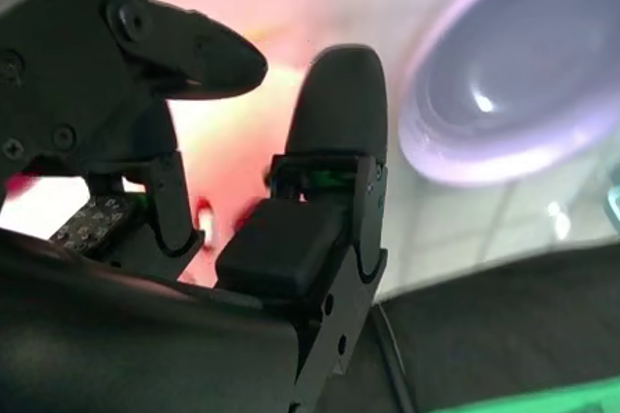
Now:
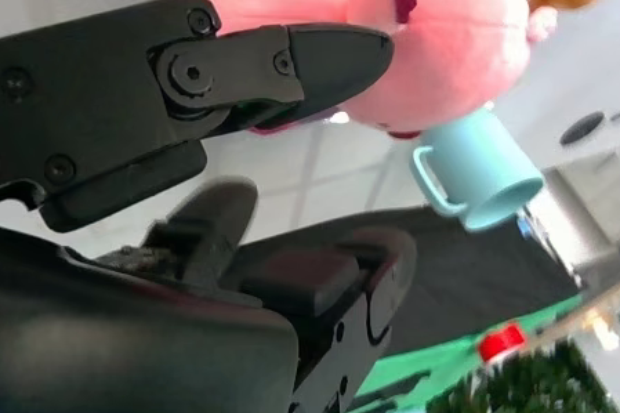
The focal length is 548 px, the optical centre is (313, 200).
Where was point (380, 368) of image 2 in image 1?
[545, 398]
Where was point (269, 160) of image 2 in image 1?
[465, 208]
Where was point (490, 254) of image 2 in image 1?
out of view
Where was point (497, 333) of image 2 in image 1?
out of view
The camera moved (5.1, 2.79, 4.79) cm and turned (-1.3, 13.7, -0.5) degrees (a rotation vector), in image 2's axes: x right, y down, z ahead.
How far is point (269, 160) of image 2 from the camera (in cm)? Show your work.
Match in image 1: (465, 208)
Lens distortion: small
Without the rotation = (465, 208) rotated by (1.3, -13.7, 0.5) degrees = (330, 196)
Disparity in x = 330 - 269 = 61 px
Pixels from centre = 330 - 313 = 17 px
Depth = (focal length × move right - pixels from centre × move ahead) / disparity = (548 × 5.1 - 17 × 4.79) / 61 = (2794.8 - 81.43) / 61 = 2713.37 / 61 = 44.5 cm
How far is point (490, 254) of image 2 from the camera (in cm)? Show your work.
Match in image 1: out of view, so can't triangulate
Estimated depth ≈ 103.8 cm
